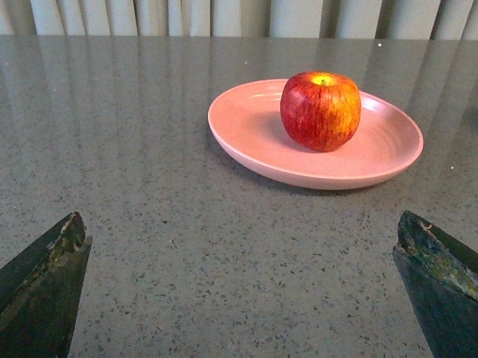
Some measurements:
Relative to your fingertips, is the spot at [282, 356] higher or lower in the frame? lower
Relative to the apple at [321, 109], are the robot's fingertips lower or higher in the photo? lower
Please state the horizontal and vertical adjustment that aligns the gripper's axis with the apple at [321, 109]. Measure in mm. 90 millimeters right, then 64 millimeters down
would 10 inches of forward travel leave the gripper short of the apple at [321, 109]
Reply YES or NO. NO
